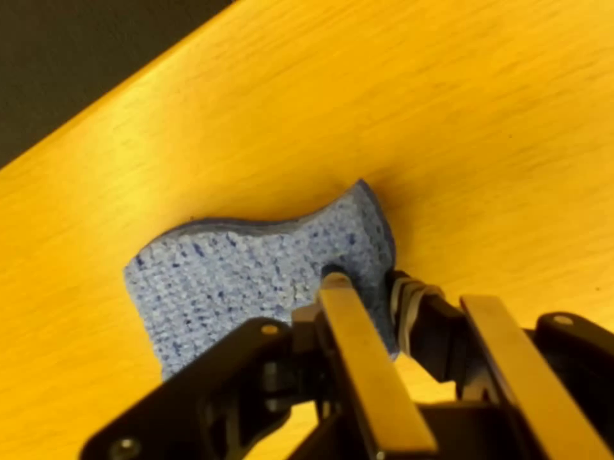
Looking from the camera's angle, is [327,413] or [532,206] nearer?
[327,413]

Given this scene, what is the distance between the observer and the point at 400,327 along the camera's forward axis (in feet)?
0.51

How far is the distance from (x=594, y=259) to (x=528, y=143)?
53 millimetres

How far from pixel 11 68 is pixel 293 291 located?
1441mm

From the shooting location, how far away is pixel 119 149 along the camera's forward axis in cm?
19.5

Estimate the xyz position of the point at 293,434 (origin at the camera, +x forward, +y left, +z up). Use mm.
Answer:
(235, 7, -102)

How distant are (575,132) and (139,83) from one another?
0.16 metres

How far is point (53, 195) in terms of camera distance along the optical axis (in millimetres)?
207

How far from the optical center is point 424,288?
0.15m

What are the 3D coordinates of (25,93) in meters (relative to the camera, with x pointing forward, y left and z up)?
(1.290, 0.795, 0.386)

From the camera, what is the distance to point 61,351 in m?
0.24

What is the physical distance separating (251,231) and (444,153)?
0.259 ft

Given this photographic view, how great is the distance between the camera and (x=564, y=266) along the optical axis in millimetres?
186

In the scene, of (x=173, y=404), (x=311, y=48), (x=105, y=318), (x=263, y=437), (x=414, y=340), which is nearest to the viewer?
(x=173, y=404)

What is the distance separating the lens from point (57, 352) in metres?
0.24

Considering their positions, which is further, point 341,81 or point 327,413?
point 341,81

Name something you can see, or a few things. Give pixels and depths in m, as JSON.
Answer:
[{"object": "sponge", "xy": [217, 287], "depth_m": 0.191}]

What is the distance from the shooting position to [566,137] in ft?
0.56
